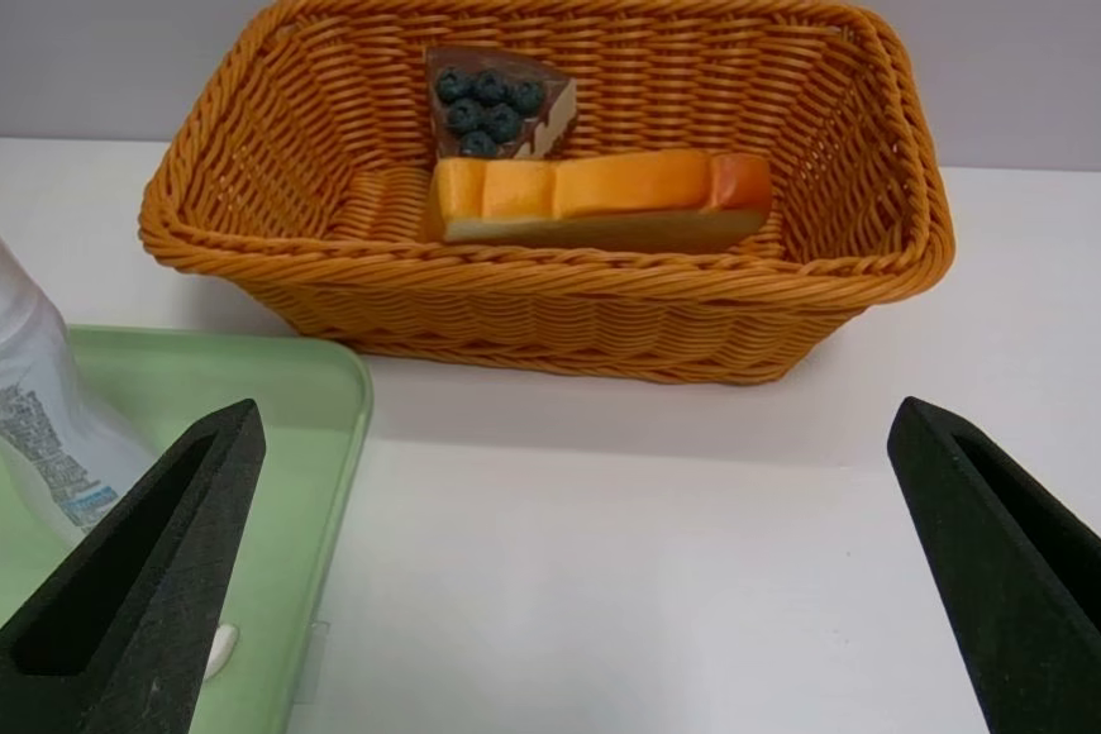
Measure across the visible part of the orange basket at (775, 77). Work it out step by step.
True span ≈ 29.6 cm
Edge pixels: (146, 191), (943, 191)
Span in pixels = 943 - 146 = 797 px
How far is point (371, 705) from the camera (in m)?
0.282
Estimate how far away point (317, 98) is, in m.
0.413
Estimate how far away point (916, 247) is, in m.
0.275
